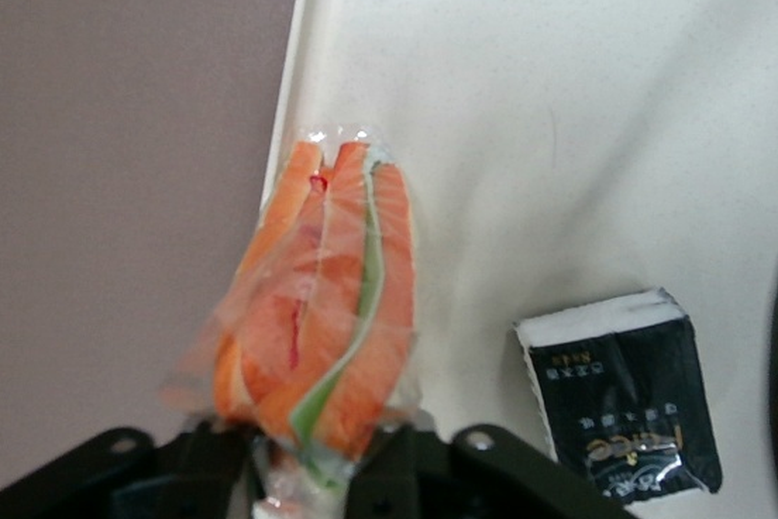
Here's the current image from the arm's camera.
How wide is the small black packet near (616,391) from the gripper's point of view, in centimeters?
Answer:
5.2 cm
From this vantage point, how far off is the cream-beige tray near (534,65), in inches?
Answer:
7.2 in
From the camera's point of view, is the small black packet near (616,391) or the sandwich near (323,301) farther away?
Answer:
the small black packet
